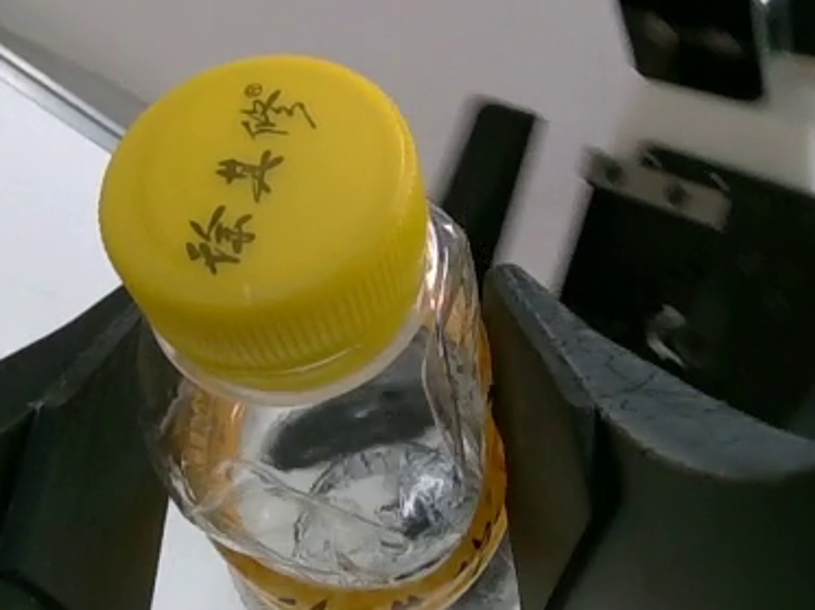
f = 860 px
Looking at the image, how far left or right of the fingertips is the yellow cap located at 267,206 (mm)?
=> Left by 5 millimeters
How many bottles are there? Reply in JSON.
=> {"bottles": 1}
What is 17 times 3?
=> 17 times 3 is 51.
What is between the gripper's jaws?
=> A clear plastic bottle is between the gripper's dark jaws.
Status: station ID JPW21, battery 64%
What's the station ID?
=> JPW21
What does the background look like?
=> The background is a pale, plain surface with some blurry black equipment on the right.
